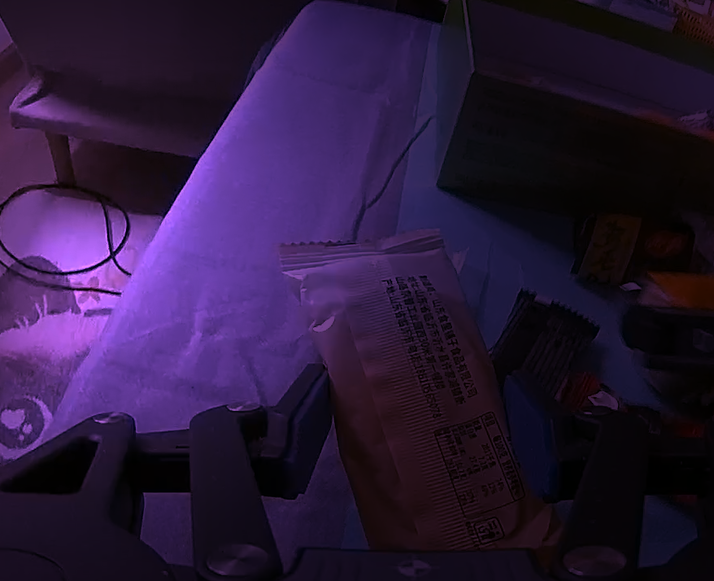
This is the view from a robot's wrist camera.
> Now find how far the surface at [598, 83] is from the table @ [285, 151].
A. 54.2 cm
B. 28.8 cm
B
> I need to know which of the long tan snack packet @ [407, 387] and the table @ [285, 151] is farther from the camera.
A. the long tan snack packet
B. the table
B
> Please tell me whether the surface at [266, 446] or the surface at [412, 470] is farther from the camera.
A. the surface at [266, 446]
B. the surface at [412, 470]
B
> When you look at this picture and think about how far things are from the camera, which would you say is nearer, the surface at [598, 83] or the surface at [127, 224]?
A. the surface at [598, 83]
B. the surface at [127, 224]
A
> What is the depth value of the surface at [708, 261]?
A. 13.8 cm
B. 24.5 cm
B
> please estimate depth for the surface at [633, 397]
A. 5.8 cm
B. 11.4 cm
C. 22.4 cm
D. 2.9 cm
C
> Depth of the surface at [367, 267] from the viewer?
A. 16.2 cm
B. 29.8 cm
A
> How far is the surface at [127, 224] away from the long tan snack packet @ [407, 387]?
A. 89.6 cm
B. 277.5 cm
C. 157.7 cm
A
